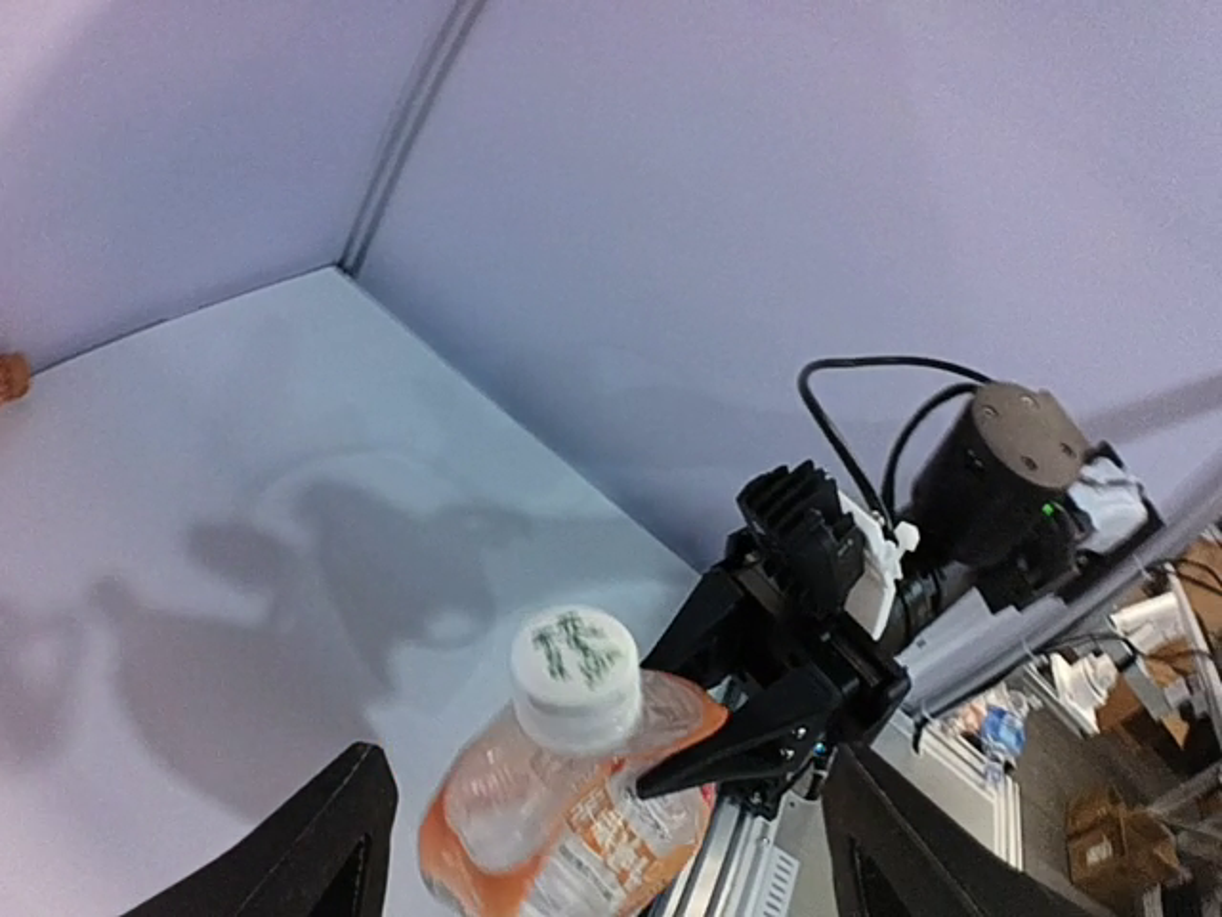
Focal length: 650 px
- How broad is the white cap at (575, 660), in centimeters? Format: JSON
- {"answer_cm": 3}
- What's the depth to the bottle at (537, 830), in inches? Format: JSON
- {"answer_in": 6}
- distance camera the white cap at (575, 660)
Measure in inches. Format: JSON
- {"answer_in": 5}
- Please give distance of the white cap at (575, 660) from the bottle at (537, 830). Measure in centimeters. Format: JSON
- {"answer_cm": 6}
